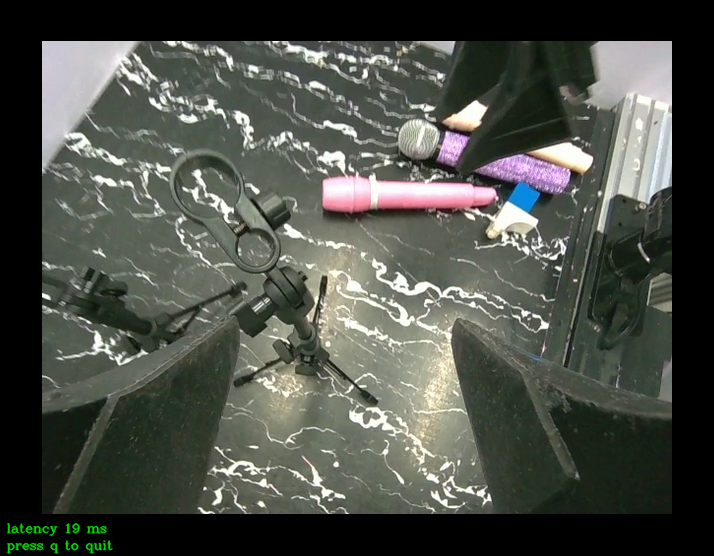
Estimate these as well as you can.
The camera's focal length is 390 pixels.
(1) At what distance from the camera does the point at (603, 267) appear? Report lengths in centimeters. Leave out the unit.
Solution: 52.0
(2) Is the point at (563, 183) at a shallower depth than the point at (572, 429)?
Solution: No.
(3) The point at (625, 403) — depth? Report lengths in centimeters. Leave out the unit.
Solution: 7.0
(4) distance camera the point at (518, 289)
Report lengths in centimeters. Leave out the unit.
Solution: 51.1
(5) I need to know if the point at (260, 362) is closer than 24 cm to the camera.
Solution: No.
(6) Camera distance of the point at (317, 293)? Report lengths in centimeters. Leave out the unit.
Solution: 48.9
